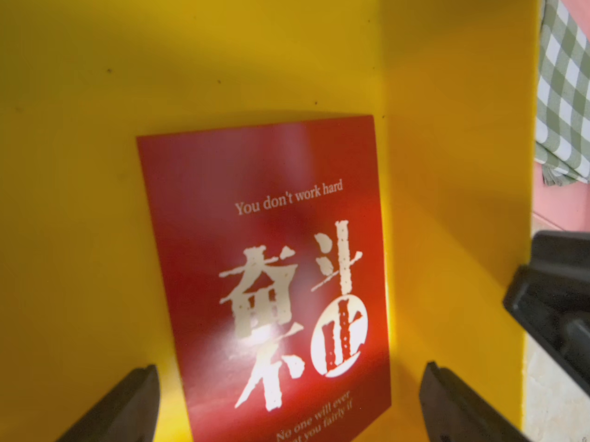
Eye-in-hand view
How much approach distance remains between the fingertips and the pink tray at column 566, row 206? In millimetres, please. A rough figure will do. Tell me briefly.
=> 266 mm along the approach axis.
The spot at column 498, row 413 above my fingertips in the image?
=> No.
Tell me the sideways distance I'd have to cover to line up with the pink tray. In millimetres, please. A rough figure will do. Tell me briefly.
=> 340 mm right.
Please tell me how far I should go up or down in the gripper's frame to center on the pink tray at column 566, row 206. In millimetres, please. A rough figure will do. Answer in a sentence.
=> It's 86 mm down in the gripper's frame.
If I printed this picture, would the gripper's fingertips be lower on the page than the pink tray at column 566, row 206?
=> Yes.
